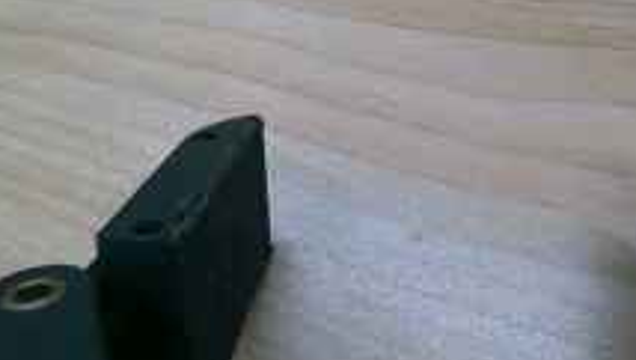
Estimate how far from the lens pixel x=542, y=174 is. It's roughly 11.6 centimeters from the lens.
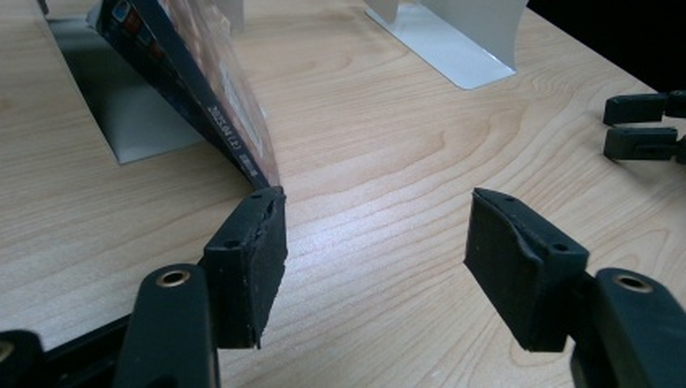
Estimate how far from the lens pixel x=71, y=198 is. It's roughly 14.8 centimeters from the lens.
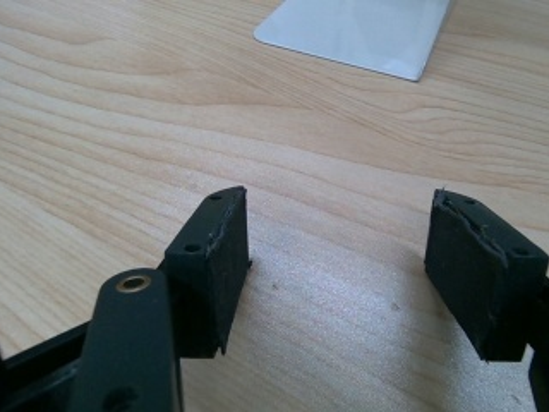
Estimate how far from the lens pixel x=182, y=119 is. It's roughly 15.1 centimeters from the lens.
